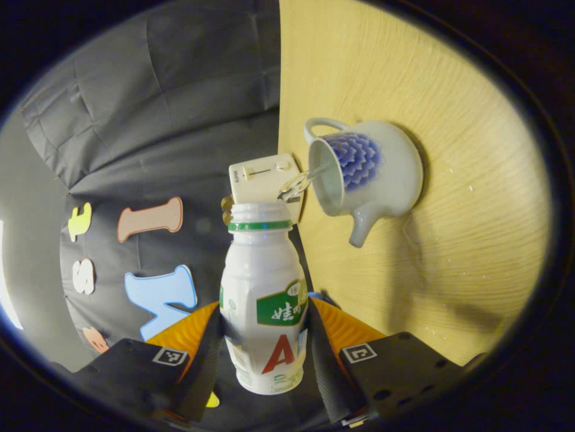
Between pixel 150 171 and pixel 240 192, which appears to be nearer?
pixel 240 192

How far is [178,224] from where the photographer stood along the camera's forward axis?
26.09 inches

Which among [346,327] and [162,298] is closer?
[346,327]

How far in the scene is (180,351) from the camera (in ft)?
0.19

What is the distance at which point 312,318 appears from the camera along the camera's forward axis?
106 mm

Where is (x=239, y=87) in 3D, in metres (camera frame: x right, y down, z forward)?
(-0.192, -0.659, 0.668)

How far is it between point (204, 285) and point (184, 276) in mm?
80

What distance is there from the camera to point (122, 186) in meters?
0.72

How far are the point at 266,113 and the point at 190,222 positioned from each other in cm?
70.1

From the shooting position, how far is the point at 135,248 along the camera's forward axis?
1.927 ft

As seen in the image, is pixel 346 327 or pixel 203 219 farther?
pixel 203 219

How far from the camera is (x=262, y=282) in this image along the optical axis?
0.09 m

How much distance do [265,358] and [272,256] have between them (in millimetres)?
79

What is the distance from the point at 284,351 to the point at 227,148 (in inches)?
35.40

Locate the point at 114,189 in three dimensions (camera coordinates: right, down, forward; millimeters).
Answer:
(-905, -171, 708)

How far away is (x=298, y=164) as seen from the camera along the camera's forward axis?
0.50 m

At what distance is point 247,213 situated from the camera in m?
0.10
